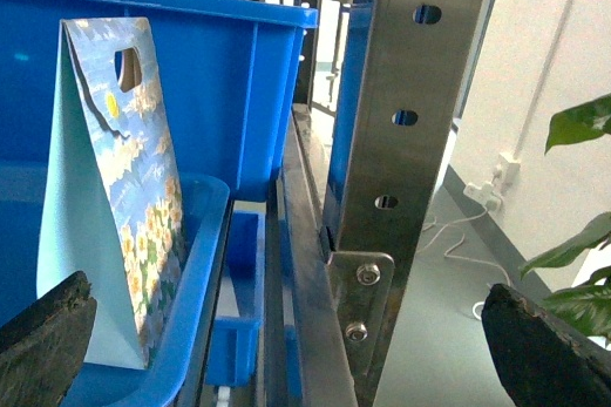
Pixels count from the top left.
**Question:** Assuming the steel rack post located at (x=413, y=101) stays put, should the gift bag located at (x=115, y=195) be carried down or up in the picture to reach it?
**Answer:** Up.

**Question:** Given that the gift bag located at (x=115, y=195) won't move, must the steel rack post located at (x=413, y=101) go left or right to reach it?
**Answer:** Left.

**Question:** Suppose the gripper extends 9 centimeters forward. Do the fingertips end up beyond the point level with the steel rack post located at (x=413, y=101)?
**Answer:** No.

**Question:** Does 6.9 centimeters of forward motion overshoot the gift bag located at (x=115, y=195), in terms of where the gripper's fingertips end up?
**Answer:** No.

